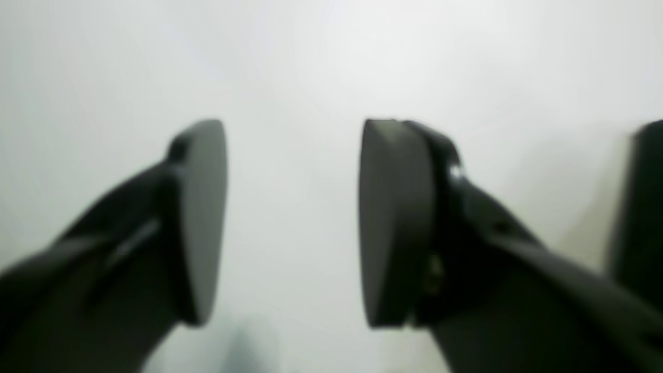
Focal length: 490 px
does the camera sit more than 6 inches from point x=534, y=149 Yes.
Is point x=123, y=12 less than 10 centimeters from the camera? No.
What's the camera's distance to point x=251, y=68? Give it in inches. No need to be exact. Somewhere near 8 inches.
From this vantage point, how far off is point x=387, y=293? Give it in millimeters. 93 millimeters from the camera.
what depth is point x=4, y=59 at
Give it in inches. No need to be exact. That's 7 inches.
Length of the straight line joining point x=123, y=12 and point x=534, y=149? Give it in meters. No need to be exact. roughly 0.18 meters
